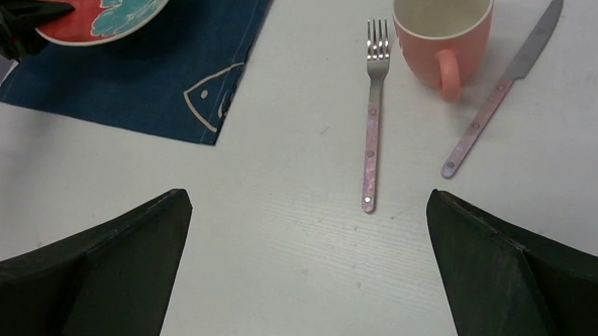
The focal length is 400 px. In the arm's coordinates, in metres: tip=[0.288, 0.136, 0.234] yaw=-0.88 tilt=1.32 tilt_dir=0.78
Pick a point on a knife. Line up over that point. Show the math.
Knife: at (506, 83)
Spot straight below the gripper: (394, 275)
Error right in the picture ≈ 0.124 m
Error up in the picture ≈ 0.172 m
Picture right, in the arm's axes = (cos(yaw), sin(yaw)) = (cos(-0.88), sin(-0.88)) = (0.637, -0.771)
Picture up, in the arm's axes = (-sin(yaw), cos(yaw)) = (0.771, 0.637)
Move = error right * picture right + error up * picture up = 0.124 * (0.637, -0.771) + 0.172 * (0.771, 0.637) = (0.212, 0.014) m
New position = tip + move = (0.288, 0.136) + (0.212, 0.014) = (0.500, 0.150) m
Distance to move = sqrt(0.212^2 + 0.014^2) = 0.212 m
Lined up already (within 0.02 m)? 0.212 >= 0.02, so no
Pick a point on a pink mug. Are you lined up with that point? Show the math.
Pink mug: at (443, 17)
Spot straight below the gripper: (394, 275)
Error right in the picture ≈ 0.074 m
Error up in the picture ≈ 0.219 m
Picture right, in the arm's axes = (cos(yaw), sin(yaw)) = (cos(-0.88), sin(-0.88)) = (0.637, -0.771)
Picture up, in the arm's axes = (-sin(yaw), cos(yaw)) = (0.771, 0.637)
Move = error right * picture right + error up * picture up = 0.074 * (0.637, -0.771) + 0.219 * (0.771, 0.637) = (0.216, 0.082) m
New position = tip + move = (0.288, 0.136) + (0.216, 0.082) = (0.504, 0.218) m
Distance to move = sqrt(0.216^2 + 0.082^2) = 0.231 m
Lined up (within 0.02 m)? 0.231 >= 0.02, so no
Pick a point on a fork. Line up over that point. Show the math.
Fork: at (372, 118)
Spot straight below the gripper: (394, 275)
Error right in the picture ≈ -0.008 m
Error up in the picture ≈ 0.154 m
Picture right, in the arm's axes = (cos(yaw), sin(yaw)) = (cos(-0.88), sin(-0.88)) = (0.637, -0.771)
Picture up, in the arm's axes = (-sin(yaw), cos(yaw)) = (0.771, 0.637)
Move = error right * picture right + error up * picture up = -0.008 * (0.637, -0.771) + 0.154 * (0.771, 0.637) = (0.114, 0.104) m
New position = tip + move = (0.288, 0.136) + (0.114, 0.104) = (0.402, 0.240) m
Distance to move = sqrt(0.114^2 + 0.104^2) = 0.154 m
Lined up already (within 0.02 m)? 0.154 >= 0.02, so no
